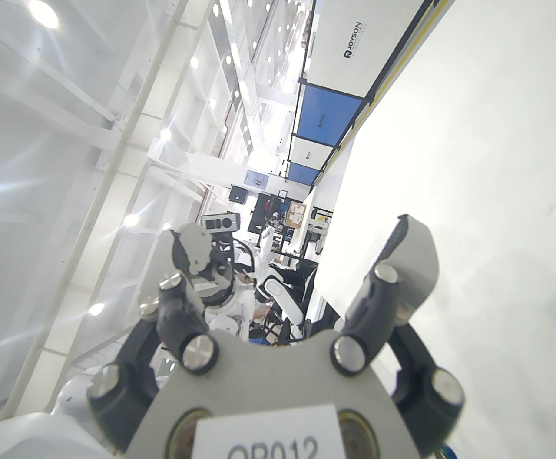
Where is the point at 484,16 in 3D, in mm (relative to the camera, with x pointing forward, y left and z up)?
(235, -235, 244)

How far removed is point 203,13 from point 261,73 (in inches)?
72.35

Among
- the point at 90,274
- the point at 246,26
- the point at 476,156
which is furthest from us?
the point at 246,26

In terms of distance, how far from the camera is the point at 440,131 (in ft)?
0.855

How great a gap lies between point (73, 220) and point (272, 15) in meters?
6.073

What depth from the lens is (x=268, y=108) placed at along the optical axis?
207.40 inches

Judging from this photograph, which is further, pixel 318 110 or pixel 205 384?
pixel 318 110

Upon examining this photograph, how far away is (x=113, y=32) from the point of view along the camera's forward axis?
271.9cm

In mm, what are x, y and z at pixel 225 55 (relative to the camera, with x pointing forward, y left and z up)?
(4277, 1483, 3526)

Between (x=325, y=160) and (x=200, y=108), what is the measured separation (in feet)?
9.190

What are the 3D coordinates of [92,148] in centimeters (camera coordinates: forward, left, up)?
(292.0, 301.6, 99.8)

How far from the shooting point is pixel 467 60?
0.807 feet

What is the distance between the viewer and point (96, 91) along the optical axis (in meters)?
2.764

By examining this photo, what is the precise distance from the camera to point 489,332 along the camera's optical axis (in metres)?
0.147

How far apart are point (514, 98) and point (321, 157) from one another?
3766 mm

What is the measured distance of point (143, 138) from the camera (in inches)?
125.20

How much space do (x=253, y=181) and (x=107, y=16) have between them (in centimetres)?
294.1

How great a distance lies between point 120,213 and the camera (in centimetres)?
309.5

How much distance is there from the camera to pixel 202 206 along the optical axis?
497.6cm

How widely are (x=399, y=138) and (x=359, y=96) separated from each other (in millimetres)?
2556

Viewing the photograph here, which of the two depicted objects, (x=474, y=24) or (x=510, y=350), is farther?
(x=474, y=24)

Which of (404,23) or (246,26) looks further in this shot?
(246,26)

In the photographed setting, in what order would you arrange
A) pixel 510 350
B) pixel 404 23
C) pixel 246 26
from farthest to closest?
1. pixel 246 26
2. pixel 404 23
3. pixel 510 350
